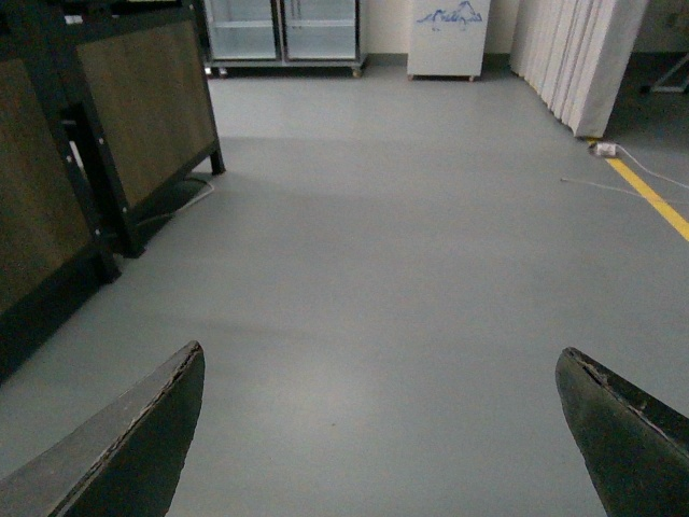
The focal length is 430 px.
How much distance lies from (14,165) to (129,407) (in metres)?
1.026

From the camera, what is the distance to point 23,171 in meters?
0.872

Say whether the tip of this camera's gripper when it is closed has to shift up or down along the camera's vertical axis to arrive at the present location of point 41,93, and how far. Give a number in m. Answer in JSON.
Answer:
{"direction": "up", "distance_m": 0.385}

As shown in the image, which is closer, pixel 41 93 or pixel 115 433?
pixel 115 433

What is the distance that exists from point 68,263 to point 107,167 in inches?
10.64

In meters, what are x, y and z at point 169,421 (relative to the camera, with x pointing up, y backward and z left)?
(-0.030, -0.081, 0.033)

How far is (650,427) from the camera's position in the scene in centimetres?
7.3

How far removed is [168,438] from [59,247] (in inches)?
42.24

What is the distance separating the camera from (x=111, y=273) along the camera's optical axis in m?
1.128

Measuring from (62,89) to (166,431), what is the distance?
3.736 feet

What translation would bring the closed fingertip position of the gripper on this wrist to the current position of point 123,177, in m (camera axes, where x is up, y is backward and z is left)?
(0.257, -1.056, 0.610)

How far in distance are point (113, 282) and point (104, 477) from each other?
120.7 centimetres

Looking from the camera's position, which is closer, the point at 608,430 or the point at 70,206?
the point at 608,430

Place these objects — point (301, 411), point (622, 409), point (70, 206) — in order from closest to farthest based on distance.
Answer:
1. point (622, 409)
2. point (301, 411)
3. point (70, 206)

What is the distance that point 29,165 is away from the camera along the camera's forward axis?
0.885 meters

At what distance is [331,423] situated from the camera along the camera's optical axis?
736 millimetres

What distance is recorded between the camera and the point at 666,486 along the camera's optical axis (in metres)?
0.070

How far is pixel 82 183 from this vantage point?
40.19 inches

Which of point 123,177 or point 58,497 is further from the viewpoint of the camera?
point 123,177

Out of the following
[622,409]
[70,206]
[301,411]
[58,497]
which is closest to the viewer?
[58,497]

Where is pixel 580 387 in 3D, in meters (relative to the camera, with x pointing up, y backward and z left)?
(-0.026, -0.090, -0.050)

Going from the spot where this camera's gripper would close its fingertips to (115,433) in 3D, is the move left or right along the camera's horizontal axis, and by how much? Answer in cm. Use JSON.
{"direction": "left", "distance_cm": 4.5}

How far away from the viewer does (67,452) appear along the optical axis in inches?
2.56

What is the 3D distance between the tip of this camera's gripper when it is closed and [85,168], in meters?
1.220

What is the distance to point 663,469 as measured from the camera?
2.78 inches

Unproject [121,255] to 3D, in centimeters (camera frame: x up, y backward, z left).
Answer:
(2.2, -123.2, 64.7)
